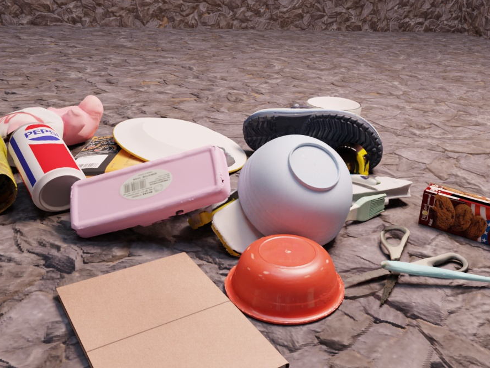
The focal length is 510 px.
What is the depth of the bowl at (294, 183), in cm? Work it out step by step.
Edges: (237, 190), (352, 190)
Real span ≈ 14.1 cm
Apparent span = 352 - 237 = 115 px
Distance from the camera = focal length * real span / apparent span = 510 * 14.1 / 115 = 62.5 cm
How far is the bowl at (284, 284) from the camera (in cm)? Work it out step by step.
Edges: (224, 281), (343, 281)
Real span ≈ 12.8 cm
Apparent span = 343 - 224 = 119 px
Distance from the camera = focal length * real span / apparent span = 510 * 12.8 / 119 = 54.9 cm
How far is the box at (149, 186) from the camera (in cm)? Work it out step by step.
Edges: (69, 216), (228, 172)
Real span ≈ 21.5 cm
Apparent span = sqrt((228 - 69)^2 + (216 - 172)^2) = 165 px
Distance from the camera = focal length * real span / apparent span = 510 * 21.5 / 165 = 66.5 cm
